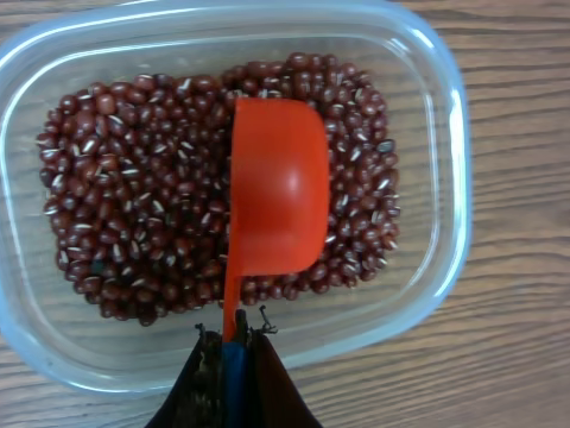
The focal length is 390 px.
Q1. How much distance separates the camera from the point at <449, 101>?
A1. 218 mm

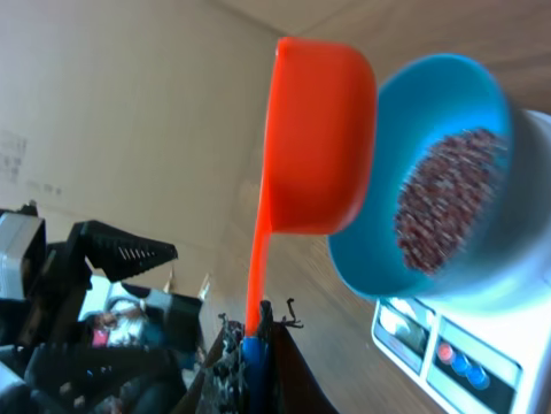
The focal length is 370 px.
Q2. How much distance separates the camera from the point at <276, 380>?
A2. 65 mm

